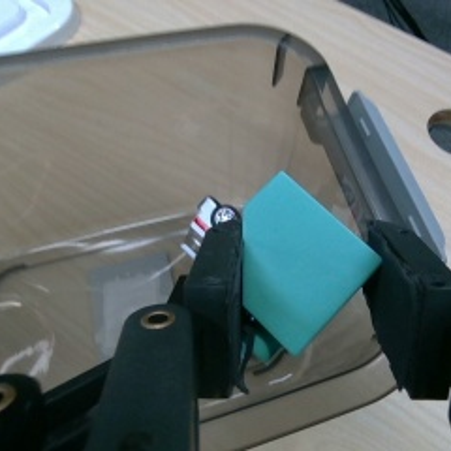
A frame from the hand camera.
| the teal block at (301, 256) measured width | 29 millimeters |
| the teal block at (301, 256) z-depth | 92 millimeters |
